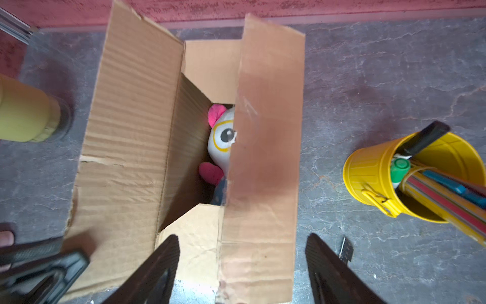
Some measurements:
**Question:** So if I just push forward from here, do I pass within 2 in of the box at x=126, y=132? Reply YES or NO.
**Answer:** NO

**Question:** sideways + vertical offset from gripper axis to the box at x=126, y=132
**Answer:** It's 3.9 in left and 1.2 in up in the gripper's frame.

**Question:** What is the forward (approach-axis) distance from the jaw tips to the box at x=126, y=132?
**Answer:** 3.1 in ahead.

